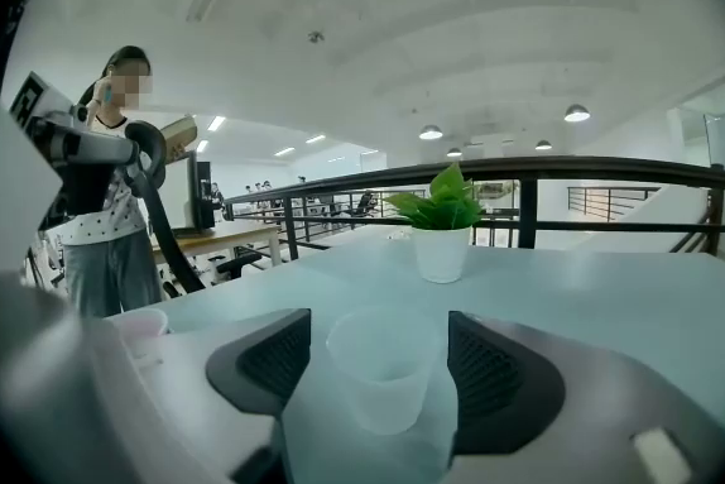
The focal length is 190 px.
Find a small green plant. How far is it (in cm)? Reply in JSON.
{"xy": [450, 207], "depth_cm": 30.5}
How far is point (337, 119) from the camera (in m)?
3.788
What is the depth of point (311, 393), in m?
0.126
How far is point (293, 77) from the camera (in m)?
2.682
